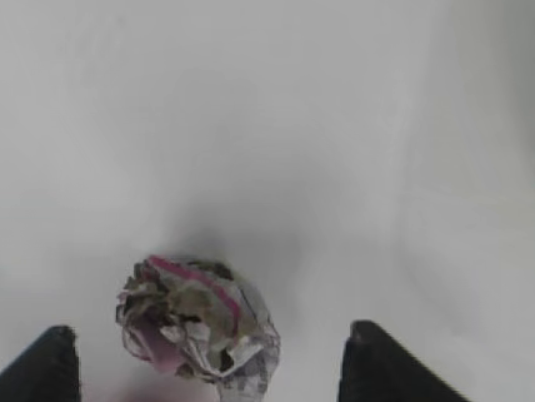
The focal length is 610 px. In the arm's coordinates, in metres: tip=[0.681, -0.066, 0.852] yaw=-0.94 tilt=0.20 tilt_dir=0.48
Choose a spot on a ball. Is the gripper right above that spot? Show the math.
Ball: at (200, 331)
Where the gripper would land: (201, 289)
Offset right in the image ≈ 0.000 m
Offset up in the image ≈ -0.012 m
Image right, in the arm's axes = (cos(yaw), sin(yaw)) = (cos(-0.94), sin(-0.94)) = (0.590, -0.808)
Image up, in the arm's axes = (-sin(yaw), cos(yaw)) = (0.808, 0.590)
Move = offset right × image right + offset up × image up = 0.000 × (0.590, -0.808) + (-0.012) × (0.808, 0.590) = (-0.010, -0.007) m
Goal = tip + move = (0.681, -0.066) + (-0.010, -0.007) = (0.671, -0.073) m
Distance to move = √((-0.010)² + (-0.007)²) = 0.012 m
Lined up (within 0.02 m)? 0.012 < 0.02, so yes
